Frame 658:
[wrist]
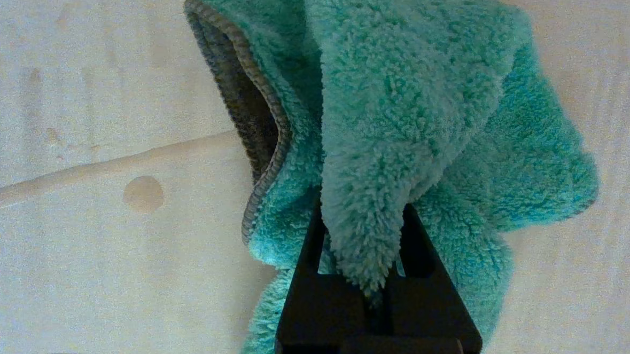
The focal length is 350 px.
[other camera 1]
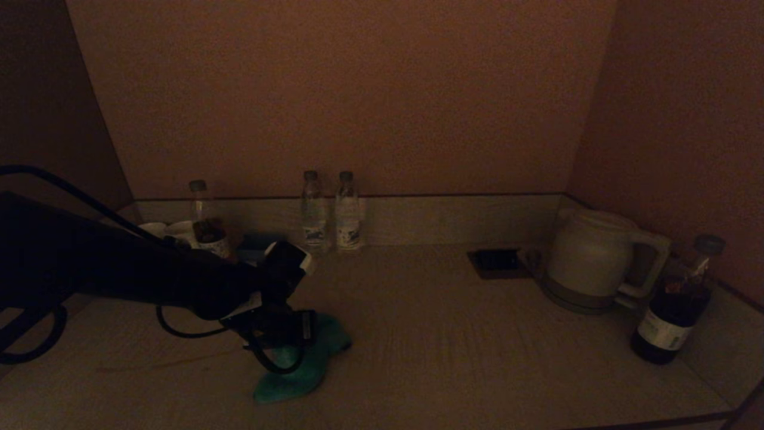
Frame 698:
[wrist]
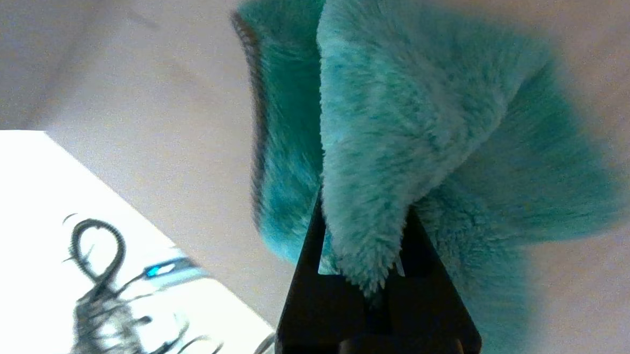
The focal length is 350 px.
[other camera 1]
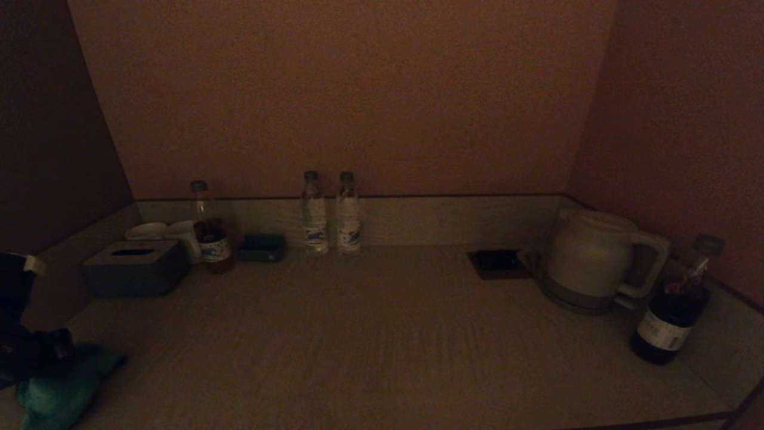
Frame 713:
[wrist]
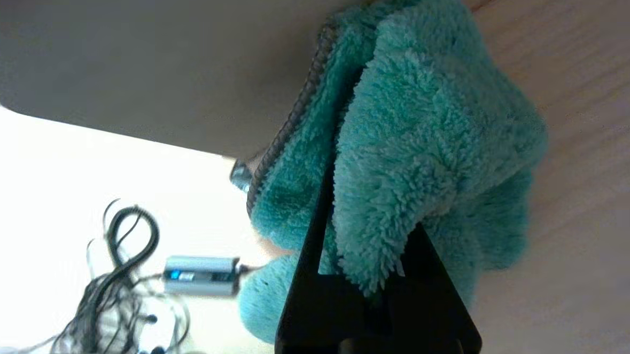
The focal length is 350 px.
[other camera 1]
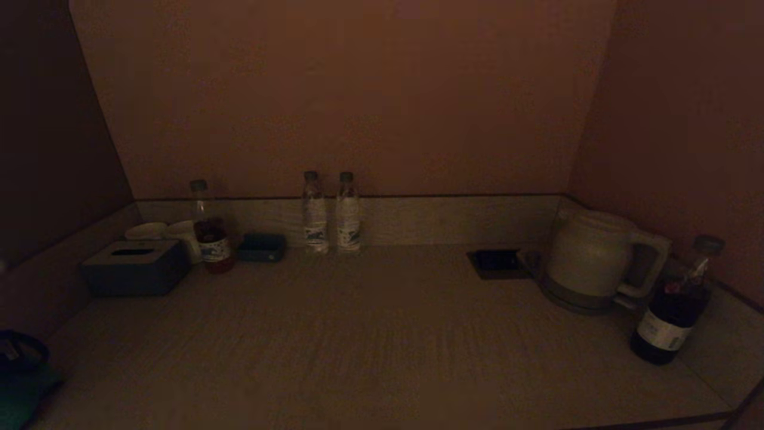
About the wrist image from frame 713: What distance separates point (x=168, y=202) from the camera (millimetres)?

237 mm.

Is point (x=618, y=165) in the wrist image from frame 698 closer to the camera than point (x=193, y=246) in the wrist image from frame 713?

Yes.

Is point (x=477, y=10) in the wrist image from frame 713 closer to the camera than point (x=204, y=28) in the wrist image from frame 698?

No.

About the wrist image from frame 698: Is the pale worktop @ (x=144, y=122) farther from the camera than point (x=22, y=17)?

Yes.

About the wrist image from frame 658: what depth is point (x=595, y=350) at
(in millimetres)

164 mm.

